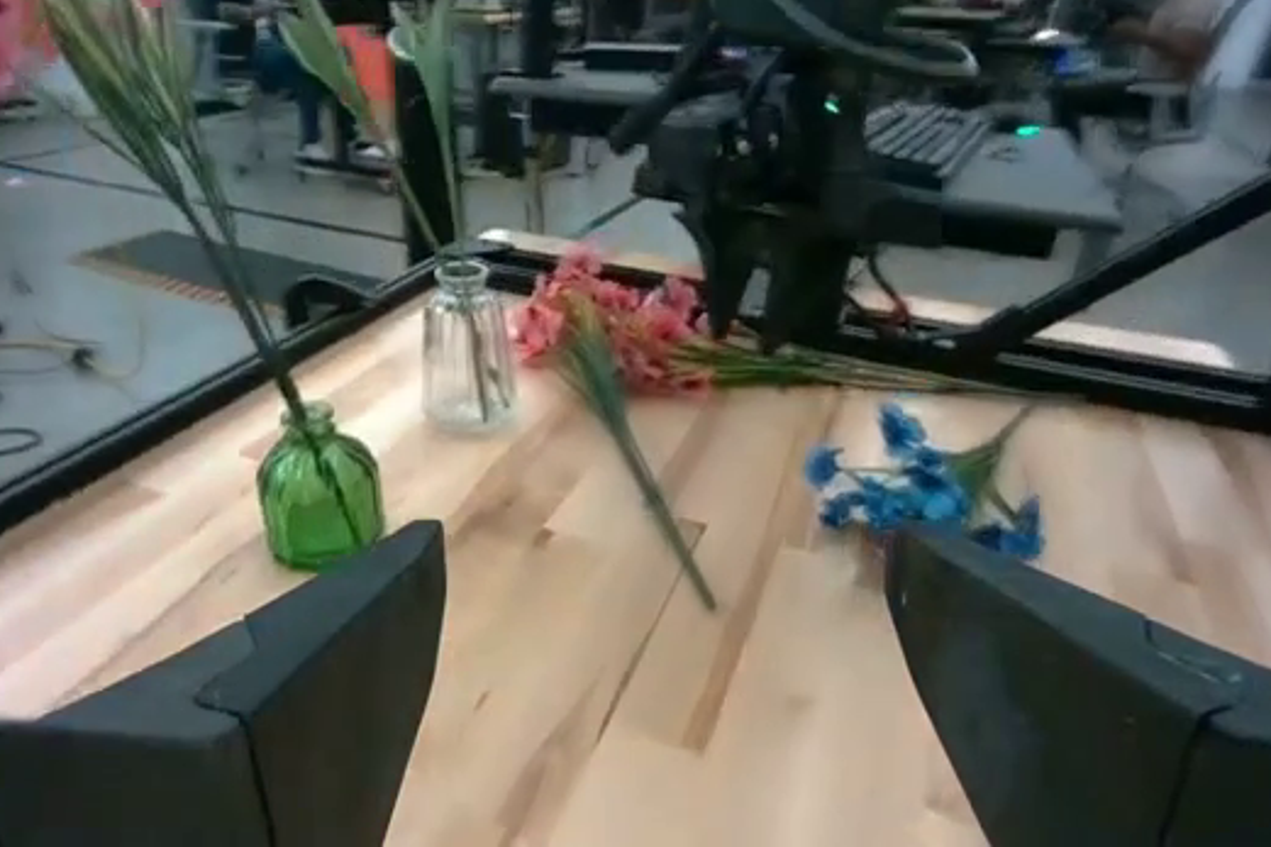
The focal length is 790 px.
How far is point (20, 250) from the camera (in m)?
3.218
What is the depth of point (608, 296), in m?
0.658
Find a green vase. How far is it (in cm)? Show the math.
Pixel: (323, 518)
Endpoints: (259, 497), (376, 475)
Size in the image = sqrt((376 - 259)^2 + (497 - 475)^2) = 119 px
Physical size: about 6.1 cm
Distance from the camera = focal length * physical size / size in the image = 790 * 6.1 / 119 = 40.5 cm
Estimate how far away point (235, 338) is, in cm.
264.3
